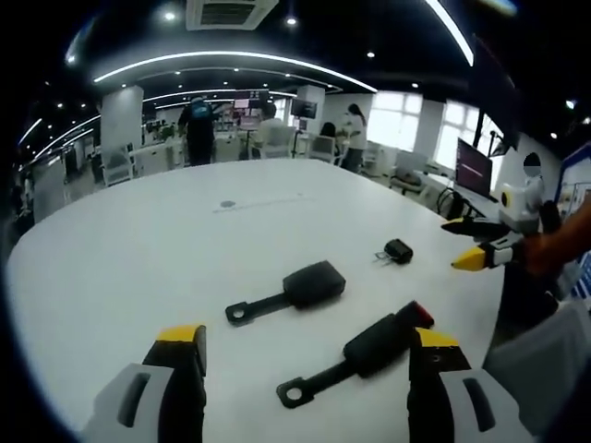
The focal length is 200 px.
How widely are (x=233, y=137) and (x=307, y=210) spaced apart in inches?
121.10

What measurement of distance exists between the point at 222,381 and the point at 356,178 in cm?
95.6

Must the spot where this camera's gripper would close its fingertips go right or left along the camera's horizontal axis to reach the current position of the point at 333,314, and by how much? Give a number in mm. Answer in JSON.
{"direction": "right", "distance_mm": 34}

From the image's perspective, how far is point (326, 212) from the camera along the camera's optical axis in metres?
0.496

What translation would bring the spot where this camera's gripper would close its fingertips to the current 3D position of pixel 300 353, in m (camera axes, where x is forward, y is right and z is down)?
(0.066, -0.007, 0.064)

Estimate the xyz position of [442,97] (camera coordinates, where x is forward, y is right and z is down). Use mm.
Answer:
(2962, 3434, -3496)

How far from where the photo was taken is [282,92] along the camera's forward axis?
5.364 metres

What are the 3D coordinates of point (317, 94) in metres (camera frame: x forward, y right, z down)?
(5.378, 0.440, -4.916)

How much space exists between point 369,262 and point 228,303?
0.802 ft

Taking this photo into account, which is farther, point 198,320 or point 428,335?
point 198,320

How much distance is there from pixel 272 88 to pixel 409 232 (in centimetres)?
703.7

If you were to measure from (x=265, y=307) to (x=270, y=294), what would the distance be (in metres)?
0.025

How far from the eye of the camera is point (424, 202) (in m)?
2.068

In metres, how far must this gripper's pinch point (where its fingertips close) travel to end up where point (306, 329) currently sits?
0.105

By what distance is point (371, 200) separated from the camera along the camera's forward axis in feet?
2.121

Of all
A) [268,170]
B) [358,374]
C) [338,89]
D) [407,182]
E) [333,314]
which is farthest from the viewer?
[338,89]

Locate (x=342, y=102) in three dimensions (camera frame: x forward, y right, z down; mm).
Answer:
(5410, 1284, -4598)

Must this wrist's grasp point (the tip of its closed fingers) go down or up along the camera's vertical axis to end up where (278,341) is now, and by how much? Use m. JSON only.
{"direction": "down", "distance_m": 0.054}

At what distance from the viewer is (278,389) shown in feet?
0.465

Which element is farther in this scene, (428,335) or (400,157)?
(400,157)

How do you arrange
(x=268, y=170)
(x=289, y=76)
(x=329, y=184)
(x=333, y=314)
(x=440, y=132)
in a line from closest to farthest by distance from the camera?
(x=333, y=314) → (x=329, y=184) → (x=268, y=170) → (x=440, y=132) → (x=289, y=76)

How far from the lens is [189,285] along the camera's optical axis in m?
0.234

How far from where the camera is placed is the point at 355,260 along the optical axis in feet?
1.107

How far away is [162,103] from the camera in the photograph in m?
3.634

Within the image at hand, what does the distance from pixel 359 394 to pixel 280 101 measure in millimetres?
7157

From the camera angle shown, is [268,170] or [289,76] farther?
[289,76]

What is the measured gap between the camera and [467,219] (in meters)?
0.249
